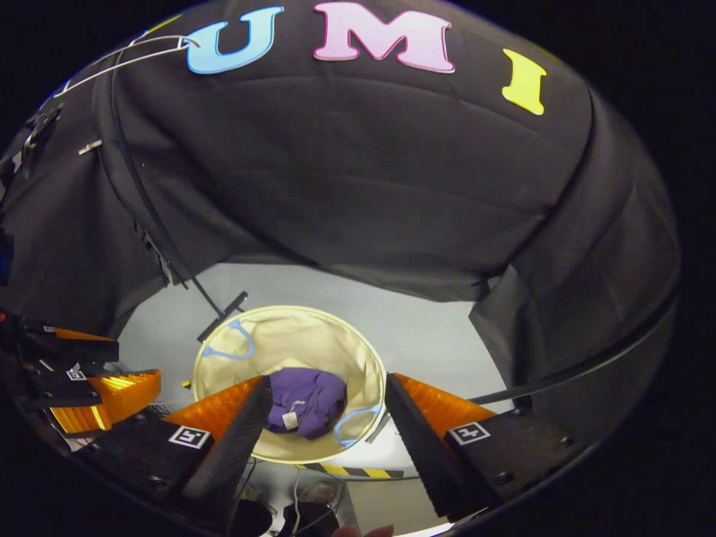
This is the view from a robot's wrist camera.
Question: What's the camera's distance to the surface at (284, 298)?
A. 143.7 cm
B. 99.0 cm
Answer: B

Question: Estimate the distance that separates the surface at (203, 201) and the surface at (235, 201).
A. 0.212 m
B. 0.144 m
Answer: B

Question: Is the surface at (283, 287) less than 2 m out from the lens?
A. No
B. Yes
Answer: B

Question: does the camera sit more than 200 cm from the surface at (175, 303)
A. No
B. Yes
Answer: A

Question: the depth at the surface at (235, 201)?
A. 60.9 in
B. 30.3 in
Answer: B

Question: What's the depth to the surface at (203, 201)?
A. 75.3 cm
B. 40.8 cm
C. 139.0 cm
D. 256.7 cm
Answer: A

